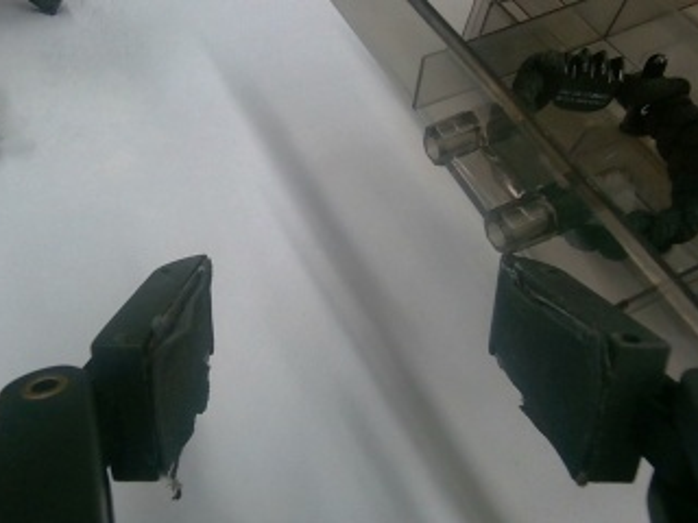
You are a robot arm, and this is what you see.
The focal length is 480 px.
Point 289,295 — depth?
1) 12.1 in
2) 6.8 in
2) 6.8 in

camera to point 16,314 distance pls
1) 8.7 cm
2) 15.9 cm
2) 15.9 cm

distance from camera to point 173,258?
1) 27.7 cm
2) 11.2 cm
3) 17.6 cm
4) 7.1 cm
3) 17.6 cm

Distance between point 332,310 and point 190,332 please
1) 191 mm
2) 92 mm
2) 92 mm

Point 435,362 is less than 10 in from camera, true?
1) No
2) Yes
2) Yes

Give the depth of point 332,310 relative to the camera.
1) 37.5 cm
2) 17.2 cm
2) 17.2 cm

